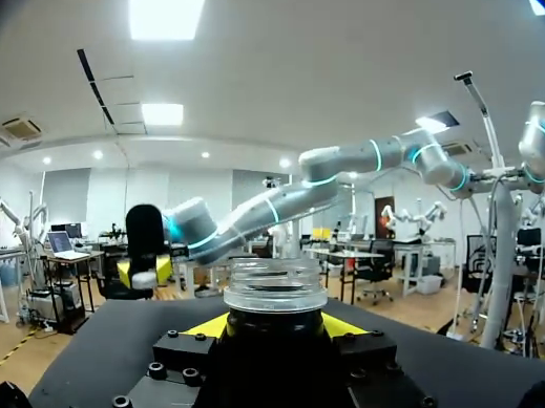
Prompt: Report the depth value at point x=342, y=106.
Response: Approximately 268.5 centimetres.

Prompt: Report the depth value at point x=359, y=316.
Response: Approximately 47.1 centimetres.

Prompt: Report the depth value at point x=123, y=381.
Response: Approximately 16.7 centimetres.

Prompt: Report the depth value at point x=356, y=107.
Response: Approximately 267.9 centimetres.

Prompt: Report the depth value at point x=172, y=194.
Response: Approximately 443.5 centimetres.

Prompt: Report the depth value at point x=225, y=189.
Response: Approximately 485.7 centimetres.

